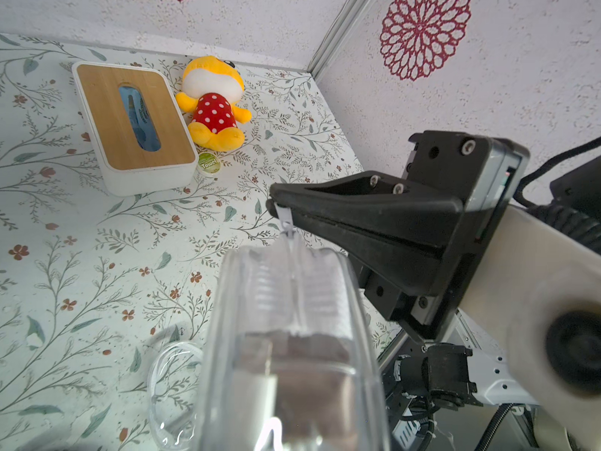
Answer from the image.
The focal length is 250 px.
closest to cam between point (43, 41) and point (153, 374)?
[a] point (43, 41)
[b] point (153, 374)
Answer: [b] point (153, 374)
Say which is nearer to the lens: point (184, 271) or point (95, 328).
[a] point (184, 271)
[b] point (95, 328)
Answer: [b] point (95, 328)
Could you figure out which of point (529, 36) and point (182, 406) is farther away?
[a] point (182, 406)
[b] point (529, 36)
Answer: [b] point (529, 36)
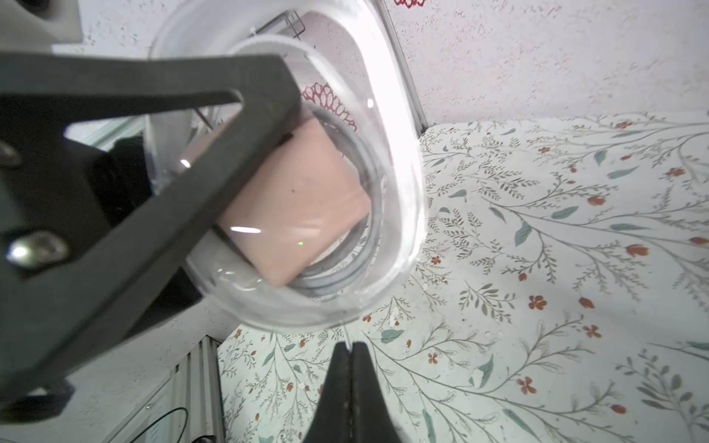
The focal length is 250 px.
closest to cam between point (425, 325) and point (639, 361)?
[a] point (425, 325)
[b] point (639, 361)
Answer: [b] point (639, 361)
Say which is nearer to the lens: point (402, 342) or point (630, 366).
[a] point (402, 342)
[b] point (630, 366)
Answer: [b] point (630, 366)
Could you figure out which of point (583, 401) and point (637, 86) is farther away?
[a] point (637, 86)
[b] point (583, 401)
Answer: [a] point (637, 86)
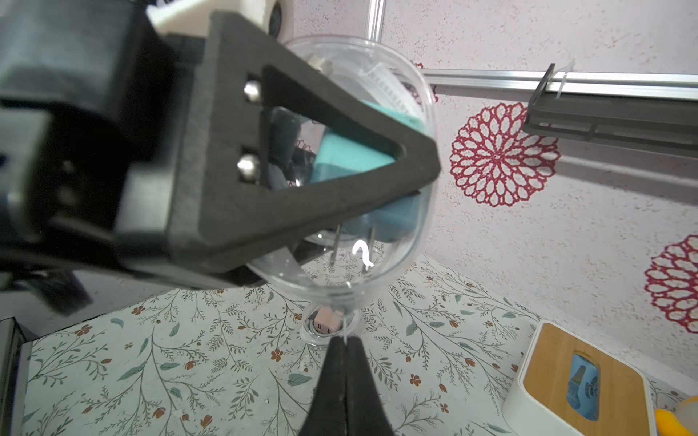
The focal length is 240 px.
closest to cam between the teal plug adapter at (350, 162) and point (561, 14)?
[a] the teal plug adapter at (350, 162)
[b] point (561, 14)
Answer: [a] the teal plug adapter at (350, 162)
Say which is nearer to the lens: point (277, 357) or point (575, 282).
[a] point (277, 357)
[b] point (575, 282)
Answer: [a] point (277, 357)
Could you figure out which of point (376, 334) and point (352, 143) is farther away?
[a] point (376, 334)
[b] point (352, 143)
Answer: [a] point (376, 334)
